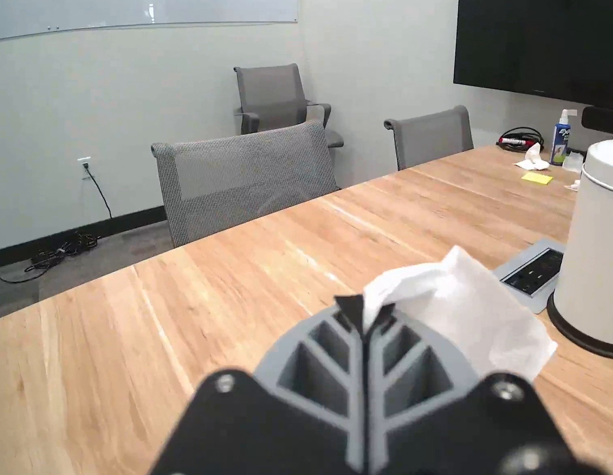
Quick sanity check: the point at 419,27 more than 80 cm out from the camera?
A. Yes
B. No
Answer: A
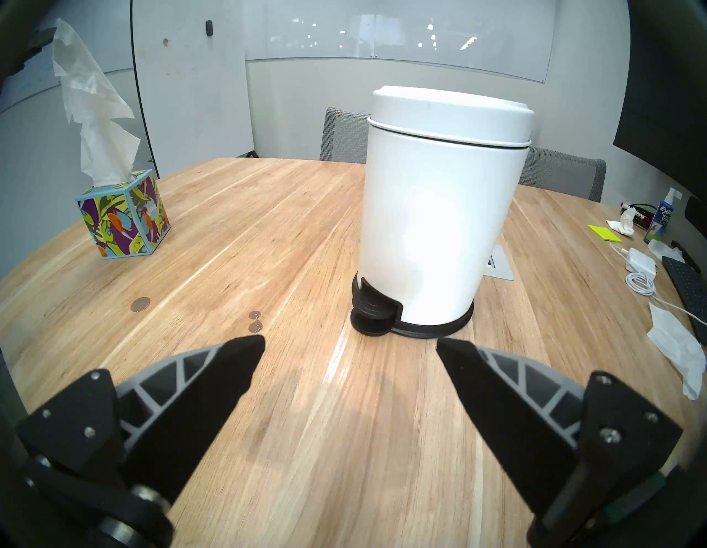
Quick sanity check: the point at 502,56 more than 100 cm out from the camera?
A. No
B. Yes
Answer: B
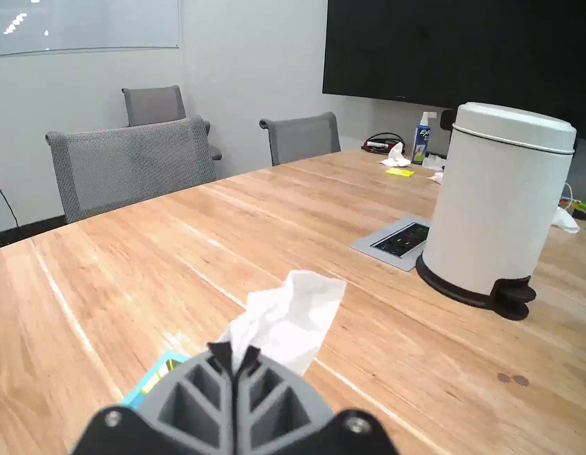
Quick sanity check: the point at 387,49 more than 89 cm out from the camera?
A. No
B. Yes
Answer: B
